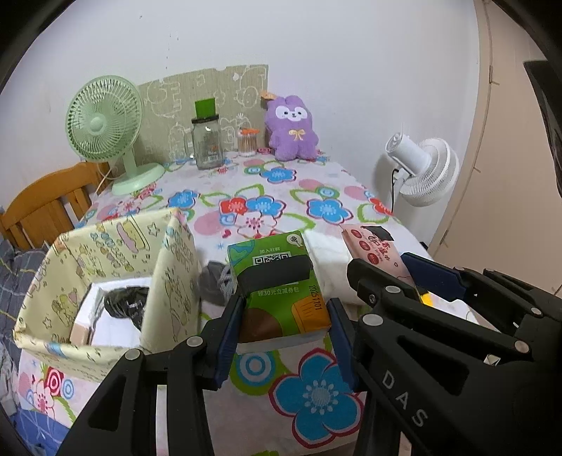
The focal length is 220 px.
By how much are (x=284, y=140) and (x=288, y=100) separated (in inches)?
6.23

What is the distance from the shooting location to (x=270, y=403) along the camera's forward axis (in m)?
0.152

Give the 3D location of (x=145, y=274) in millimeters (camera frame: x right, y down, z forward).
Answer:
(-172, 37, 230)

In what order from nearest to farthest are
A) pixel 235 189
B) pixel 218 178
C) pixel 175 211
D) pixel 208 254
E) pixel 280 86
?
pixel 175 211 → pixel 208 254 → pixel 235 189 → pixel 218 178 → pixel 280 86

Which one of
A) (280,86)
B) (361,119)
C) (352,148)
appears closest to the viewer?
(280,86)

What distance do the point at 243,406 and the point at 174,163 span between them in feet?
2.168

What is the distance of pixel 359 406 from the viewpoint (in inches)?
5.70

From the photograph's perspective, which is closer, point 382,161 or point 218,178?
point 218,178

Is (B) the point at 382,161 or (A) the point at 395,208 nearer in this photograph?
(B) the point at 382,161

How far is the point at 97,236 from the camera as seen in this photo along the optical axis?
0.182 metres

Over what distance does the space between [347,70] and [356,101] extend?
0.394ft

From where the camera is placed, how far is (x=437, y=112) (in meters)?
0.655

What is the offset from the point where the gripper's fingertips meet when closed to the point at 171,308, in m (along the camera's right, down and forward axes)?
(-0.082, 0.012, 0.009)

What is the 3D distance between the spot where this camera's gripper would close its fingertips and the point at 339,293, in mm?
85

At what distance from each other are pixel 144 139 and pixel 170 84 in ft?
0.643

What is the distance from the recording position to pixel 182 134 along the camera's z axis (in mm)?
557

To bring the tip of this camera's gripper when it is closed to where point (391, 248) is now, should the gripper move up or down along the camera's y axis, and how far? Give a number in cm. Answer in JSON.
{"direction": "up", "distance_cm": 3.2}

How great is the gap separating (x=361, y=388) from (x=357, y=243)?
0.306 ft

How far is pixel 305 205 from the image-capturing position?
0.382m

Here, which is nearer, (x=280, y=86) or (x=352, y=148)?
(x=280, y=86)

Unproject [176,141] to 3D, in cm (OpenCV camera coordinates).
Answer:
(-33.6, -32.8, 56.7)

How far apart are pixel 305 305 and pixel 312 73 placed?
706 millimetres

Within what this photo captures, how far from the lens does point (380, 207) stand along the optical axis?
388 millimetres

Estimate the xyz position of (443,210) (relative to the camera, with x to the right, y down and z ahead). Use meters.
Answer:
(0.989, -0.217, 1.051)

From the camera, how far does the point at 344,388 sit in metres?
0.160

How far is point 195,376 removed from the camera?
0.192ft

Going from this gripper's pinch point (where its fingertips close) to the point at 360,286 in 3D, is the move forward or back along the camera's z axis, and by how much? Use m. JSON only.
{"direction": "back", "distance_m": 0.022}
